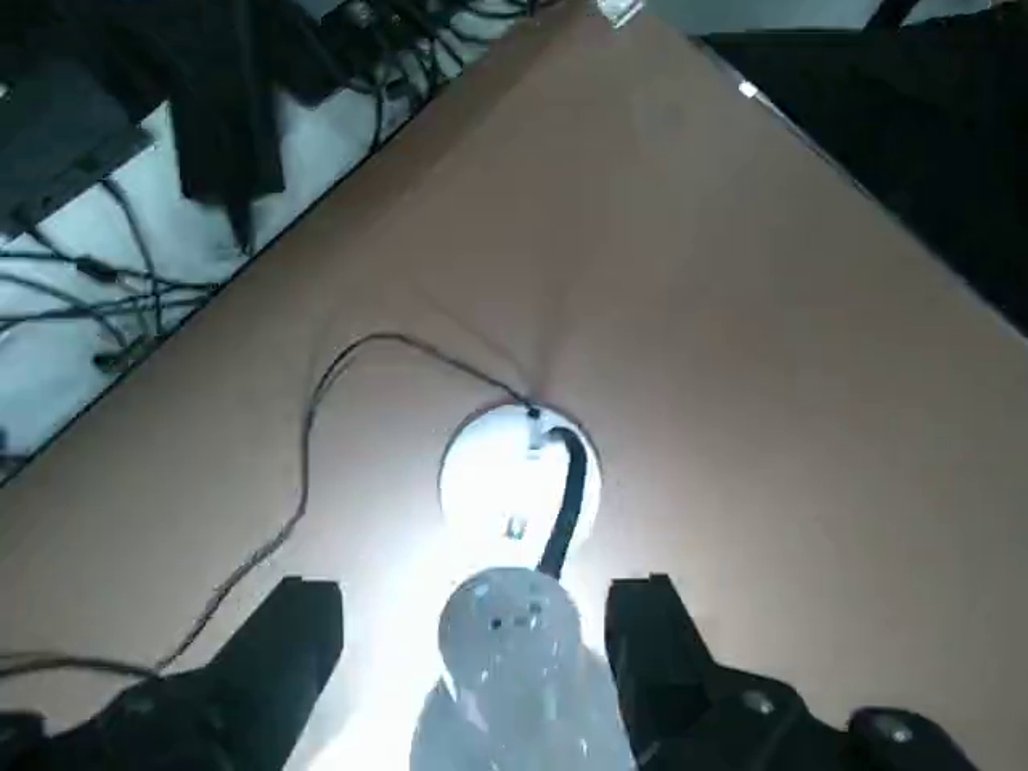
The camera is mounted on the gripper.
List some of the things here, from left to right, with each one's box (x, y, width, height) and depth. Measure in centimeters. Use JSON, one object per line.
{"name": "black cable", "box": [0, 652, 159, 29], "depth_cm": 47.9}
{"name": "black cable", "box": [0, 251, 222, 40], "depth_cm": 53.6}
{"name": "black cable", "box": [0, 297, 207, 35], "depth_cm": 53.7}
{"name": "black power adapter", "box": [0, 59, 149, 179], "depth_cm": 52.8}
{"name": "black cable", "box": [100, 178, 64, 159], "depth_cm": 55.5}
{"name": "white round lamp", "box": [439, 405, 162, 162], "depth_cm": 54.4}

